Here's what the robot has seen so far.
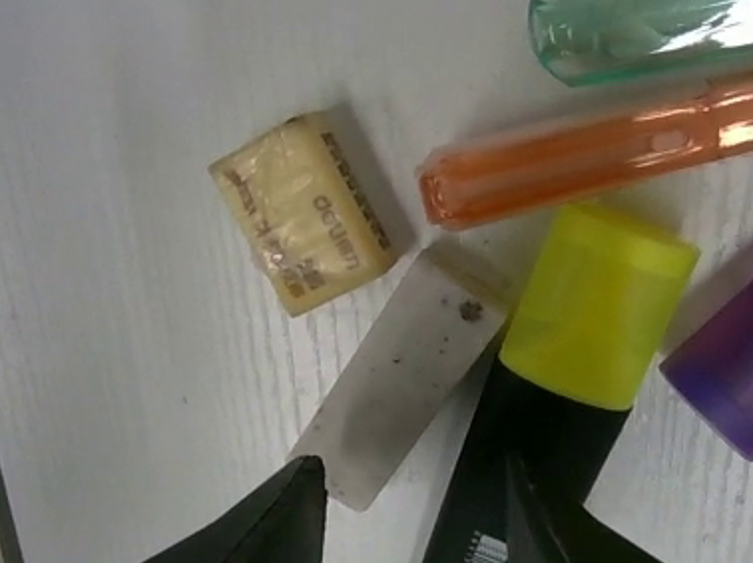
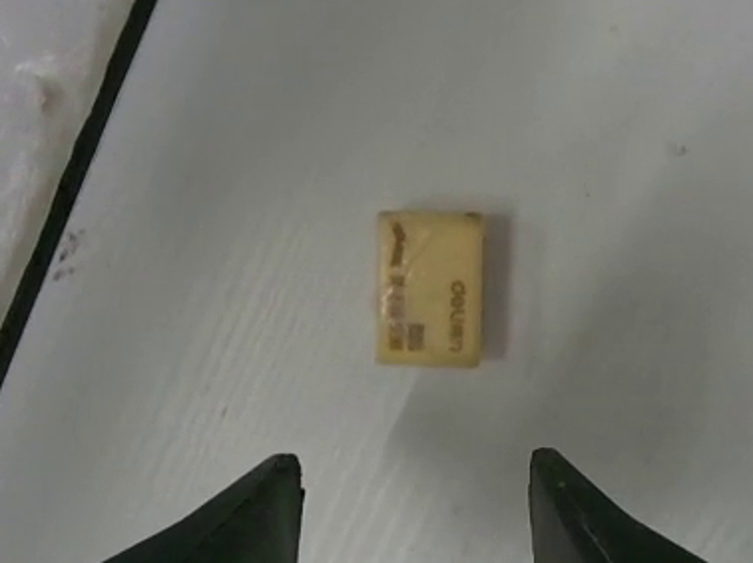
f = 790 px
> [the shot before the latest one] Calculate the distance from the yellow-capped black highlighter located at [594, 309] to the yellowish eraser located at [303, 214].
2.2 in
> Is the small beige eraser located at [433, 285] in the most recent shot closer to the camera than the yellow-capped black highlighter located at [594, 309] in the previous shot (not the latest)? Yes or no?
no
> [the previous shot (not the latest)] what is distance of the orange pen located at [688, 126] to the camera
4.8 in
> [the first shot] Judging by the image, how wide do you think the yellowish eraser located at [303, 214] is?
0.9 in
